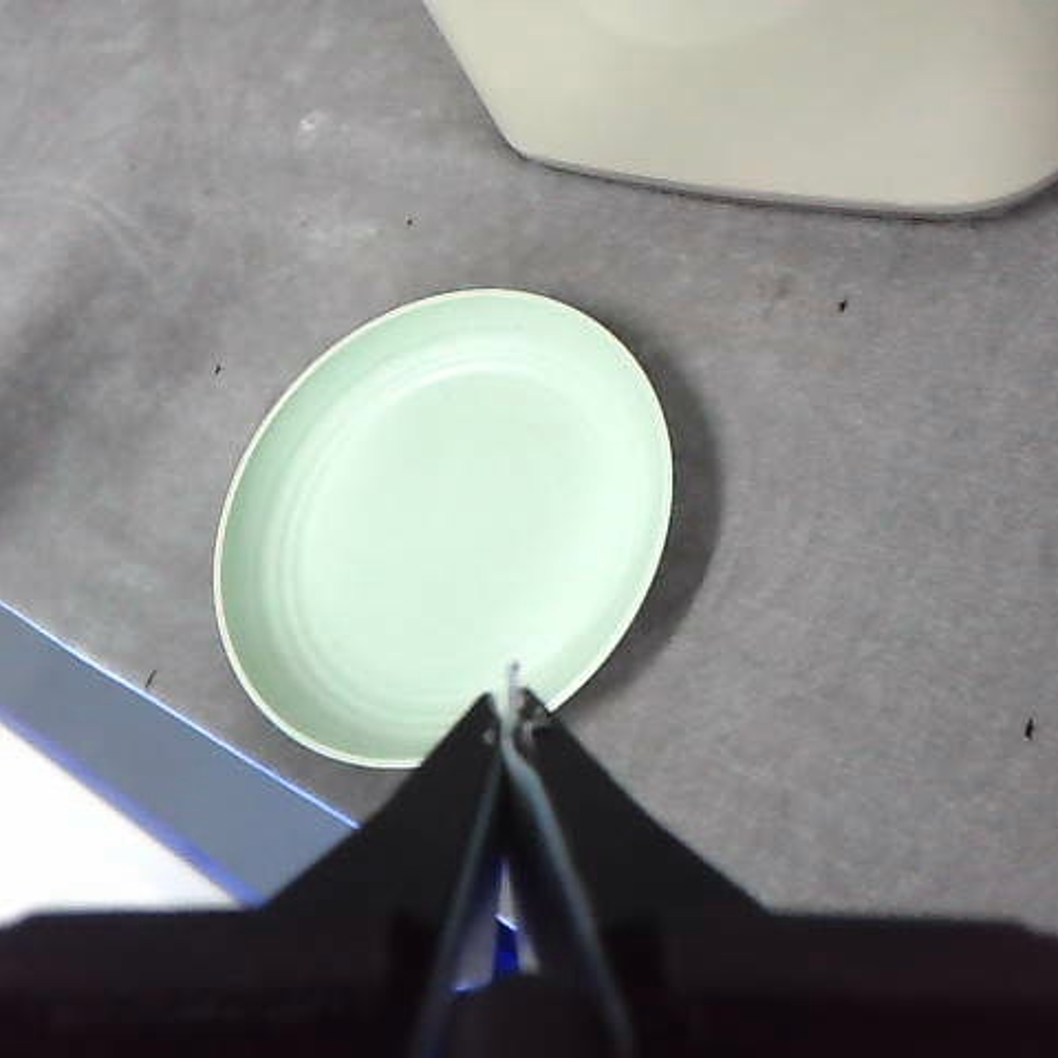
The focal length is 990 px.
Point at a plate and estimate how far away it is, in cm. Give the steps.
Pixel: (444, 512)
Opposite edges: (218, 615), (663, 429)
Apparent span = √((663 − 218)² + (615 − 429)²) = 482 px
Real span ≈ 19.7 cm
Distance from the camera = focal length × real span / apparent span = 990 × 19.7 / 482 = 40.5 cm
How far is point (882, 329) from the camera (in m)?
0.367
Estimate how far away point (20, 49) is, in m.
0.703
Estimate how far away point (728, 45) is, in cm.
31.7
